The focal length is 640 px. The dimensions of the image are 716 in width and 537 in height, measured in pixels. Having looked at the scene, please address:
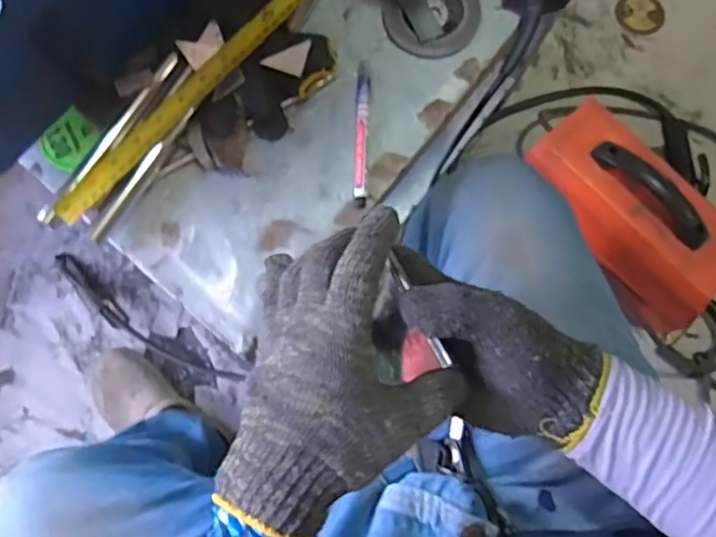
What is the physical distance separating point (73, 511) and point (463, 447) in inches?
12.26

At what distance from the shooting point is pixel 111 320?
1.046m

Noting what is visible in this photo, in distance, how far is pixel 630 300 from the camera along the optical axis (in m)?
0.995

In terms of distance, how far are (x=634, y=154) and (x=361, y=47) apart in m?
0.499

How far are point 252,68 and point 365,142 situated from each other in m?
0.117

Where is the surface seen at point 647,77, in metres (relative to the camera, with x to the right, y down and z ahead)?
(0.534, -0.360, 1.180)

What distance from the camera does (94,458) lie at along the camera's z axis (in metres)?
0.581

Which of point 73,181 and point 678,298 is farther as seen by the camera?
point 678,298

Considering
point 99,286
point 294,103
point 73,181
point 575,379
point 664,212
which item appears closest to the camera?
point 575,379

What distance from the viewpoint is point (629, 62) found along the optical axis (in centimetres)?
117.5

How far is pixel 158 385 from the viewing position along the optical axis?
0.993 metres

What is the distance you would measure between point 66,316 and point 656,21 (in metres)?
1.196

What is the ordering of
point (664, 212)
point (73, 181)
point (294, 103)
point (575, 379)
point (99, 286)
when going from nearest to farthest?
1. point (575, 379)
2. point (73, 181)
3. point (294, 103)
4. point (664, 212)
5. point (99, 286)

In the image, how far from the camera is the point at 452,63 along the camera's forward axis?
56.8 cm

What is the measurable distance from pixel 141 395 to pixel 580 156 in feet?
2.415

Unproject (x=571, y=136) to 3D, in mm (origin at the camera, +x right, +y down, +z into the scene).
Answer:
(304, -194, 914)

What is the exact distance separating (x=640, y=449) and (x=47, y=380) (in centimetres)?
93.3

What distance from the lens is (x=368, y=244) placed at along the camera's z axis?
0.372 m

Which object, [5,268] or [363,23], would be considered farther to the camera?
[5,268]

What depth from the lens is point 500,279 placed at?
1.812ft

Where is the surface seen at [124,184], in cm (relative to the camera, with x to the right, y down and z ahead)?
(-19.8, -7.2, 51.9)

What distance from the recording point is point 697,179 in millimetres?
1089

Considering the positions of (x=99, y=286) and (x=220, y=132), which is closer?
(x=220, y=132)
